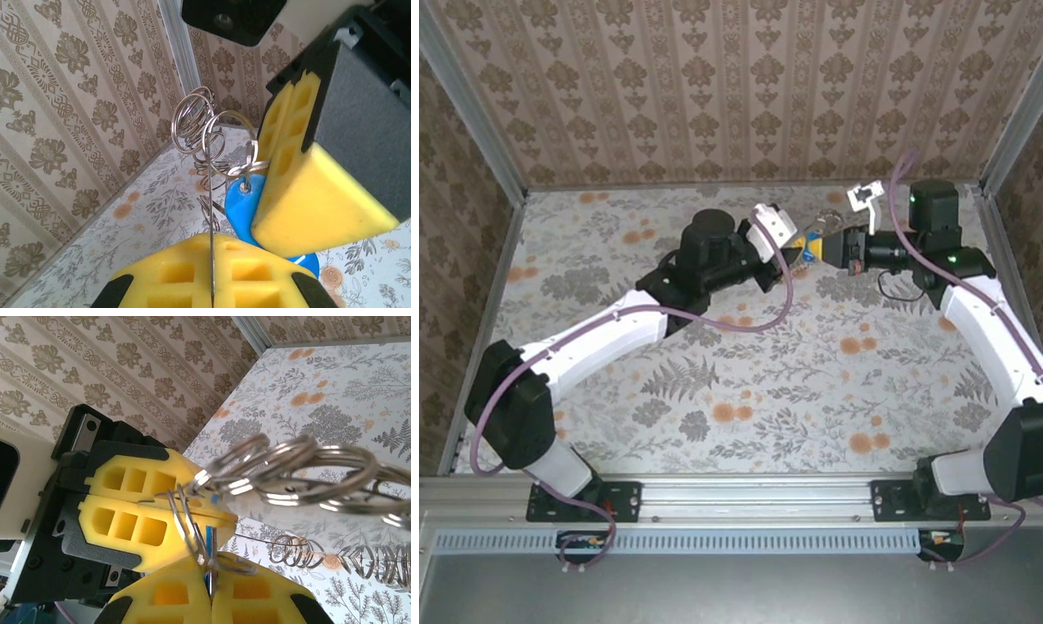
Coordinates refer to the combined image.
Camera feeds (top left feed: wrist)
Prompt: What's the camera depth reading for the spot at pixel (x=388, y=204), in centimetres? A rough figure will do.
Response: 7 centimeters

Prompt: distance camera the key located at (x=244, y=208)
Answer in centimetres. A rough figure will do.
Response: 9 centimeters

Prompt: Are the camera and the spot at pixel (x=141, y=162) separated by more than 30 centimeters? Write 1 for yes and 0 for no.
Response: 1

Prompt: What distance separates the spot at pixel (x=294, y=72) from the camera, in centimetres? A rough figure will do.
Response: 12 centimeters

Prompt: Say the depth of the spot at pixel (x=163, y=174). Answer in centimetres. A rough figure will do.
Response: 60 centimeters

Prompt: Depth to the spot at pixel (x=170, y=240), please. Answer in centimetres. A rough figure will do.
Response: 45 centimeters

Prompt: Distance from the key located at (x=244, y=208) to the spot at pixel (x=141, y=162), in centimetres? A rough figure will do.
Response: 60 centimeters

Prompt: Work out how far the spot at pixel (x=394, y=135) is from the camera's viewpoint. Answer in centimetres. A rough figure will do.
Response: 7 centimeters

